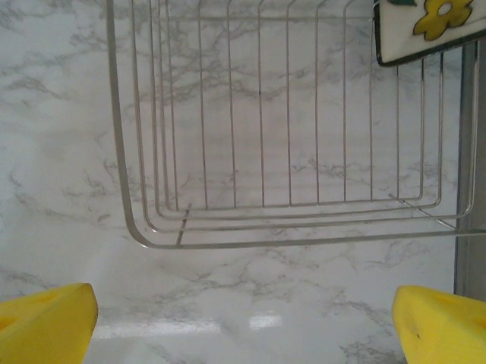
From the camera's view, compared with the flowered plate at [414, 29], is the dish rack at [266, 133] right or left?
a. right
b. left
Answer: b.
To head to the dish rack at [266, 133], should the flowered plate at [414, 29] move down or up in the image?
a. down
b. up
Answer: a.
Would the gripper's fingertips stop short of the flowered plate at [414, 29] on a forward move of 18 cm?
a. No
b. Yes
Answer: b.
